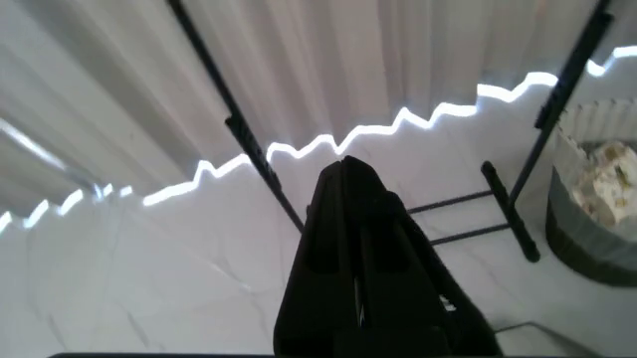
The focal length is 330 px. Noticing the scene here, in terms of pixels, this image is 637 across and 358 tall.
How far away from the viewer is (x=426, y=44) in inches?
45.45

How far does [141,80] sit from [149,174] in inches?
18.94

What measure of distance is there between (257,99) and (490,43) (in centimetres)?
91.5

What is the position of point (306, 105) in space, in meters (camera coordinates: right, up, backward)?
(-0.048, 0.306, -1.326)

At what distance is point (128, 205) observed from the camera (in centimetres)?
151.3

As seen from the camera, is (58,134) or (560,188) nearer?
(560,188)

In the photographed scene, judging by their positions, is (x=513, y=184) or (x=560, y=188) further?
(x=513, y=184)

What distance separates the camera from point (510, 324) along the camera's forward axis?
98.2 cm

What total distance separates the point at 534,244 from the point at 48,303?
6.214 feet

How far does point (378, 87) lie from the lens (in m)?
1.291

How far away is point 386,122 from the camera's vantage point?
1.446 metres

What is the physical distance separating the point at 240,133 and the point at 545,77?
56.25 inches

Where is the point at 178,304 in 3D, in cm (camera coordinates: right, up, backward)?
(-53.5, -47.7, -123.6)

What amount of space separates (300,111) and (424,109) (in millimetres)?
540

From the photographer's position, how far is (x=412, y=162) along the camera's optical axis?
136.6cm

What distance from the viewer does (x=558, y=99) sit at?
73.6 cm

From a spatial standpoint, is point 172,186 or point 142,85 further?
point 172,186

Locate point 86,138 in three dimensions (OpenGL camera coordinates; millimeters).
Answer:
(-894, 163, -1235)

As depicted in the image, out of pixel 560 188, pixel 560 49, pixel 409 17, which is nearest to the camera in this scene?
pixel 560 188

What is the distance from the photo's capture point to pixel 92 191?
1556mm

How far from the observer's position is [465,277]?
108.4 cm

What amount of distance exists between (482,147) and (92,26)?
1437mm

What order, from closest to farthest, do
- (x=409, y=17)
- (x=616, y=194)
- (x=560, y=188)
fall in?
(x=616, y=194), (x=560, y=188), (x=409, y=17)
